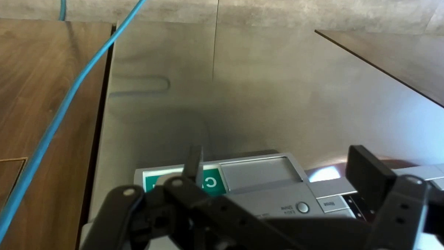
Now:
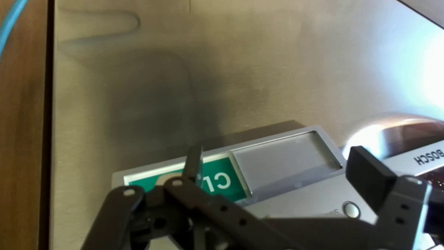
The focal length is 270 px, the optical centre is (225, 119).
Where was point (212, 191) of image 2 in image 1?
[202, 187]
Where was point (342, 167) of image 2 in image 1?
[303, 181]
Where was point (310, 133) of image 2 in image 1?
[282, 158]
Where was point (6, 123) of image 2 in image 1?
[68, 140]
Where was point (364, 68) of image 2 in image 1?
[339, 120]
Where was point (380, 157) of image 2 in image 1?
[339, 180]
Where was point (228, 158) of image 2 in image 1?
[217, 169]
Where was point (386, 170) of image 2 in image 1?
on the gripper
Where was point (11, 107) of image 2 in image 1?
[73, 131]
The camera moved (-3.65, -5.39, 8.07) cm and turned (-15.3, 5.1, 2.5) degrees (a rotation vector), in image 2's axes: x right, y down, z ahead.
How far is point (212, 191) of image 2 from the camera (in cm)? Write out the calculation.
In image 1: (202, 187)
Lens distortion: small
Corrected for the turn = (202, 187) rotated by (15.3, -5.1, -2.5) degrees = (180, 115)
Shift in y = 115 - 191 = -76 px
Pixels from centre = 115 - 119 = -4 px
Depth = (focal length * move down - pixels from centre * move ahead) / shift = (270 * (-5.39) - (-4) * 8.07) / (-76) = (-1455.3 - (-32.28)) / (-76) = -1423.02 / (-76) = 18.7 cm
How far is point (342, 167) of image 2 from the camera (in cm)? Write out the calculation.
In image 1: (303, 181)
Lens distortion: small
Corrected for the turn = (303, 181) rotated by (15.3, -5.1, -2.5) degrees = (277, 105)
Shift in x = 277 - 342 = -65 px
Pixels from centre = 277 - 225 = 52 px
Depth = (focal length * move right - pixels from centre * move ahead) / shift = (270 * (-3.65) - 52 * 8.07) / (-65) = (-985.5 - 419.64) / (-65) = -1405.14 / (-65) = 21.6 cm
